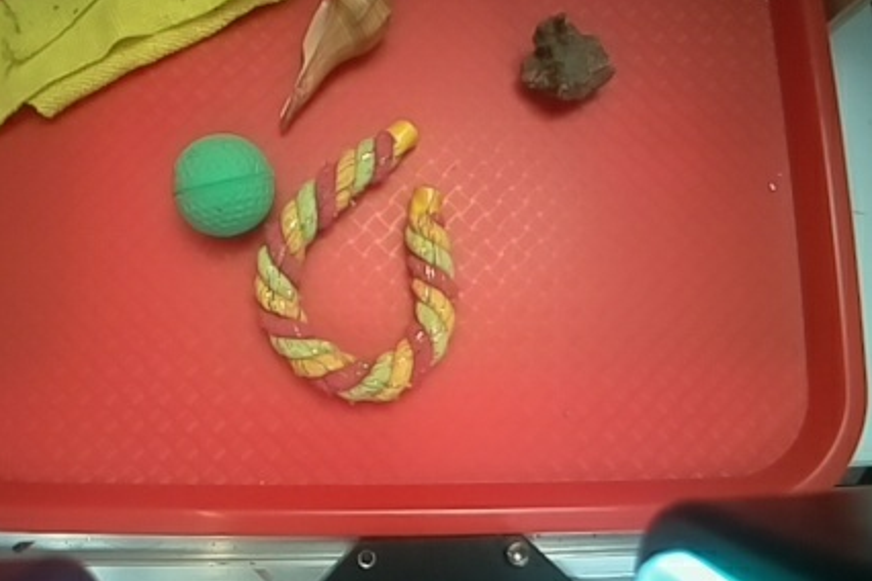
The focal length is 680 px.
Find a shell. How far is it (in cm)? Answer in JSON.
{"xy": [342, 29], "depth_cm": 27.7}
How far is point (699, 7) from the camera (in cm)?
30.9
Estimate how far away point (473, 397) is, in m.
0.29
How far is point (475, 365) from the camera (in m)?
0.29
